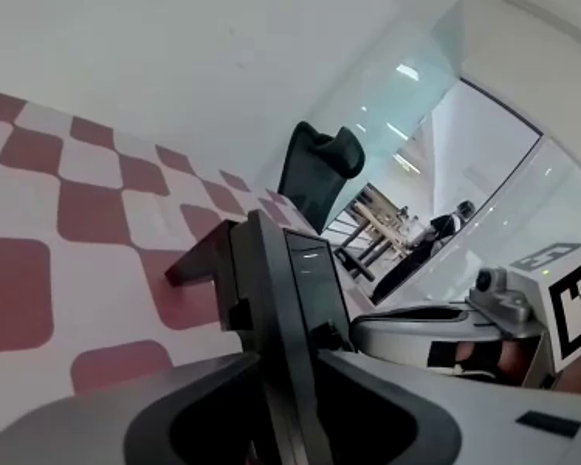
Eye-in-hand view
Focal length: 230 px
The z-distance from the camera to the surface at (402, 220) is 3.756 m.
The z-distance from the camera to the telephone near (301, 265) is 0.153 m.
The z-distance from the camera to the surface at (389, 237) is 2.667 m.
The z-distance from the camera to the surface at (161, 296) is 0.171 m.
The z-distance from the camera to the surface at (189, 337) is 0.161 m.
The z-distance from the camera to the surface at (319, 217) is 1.246 m.
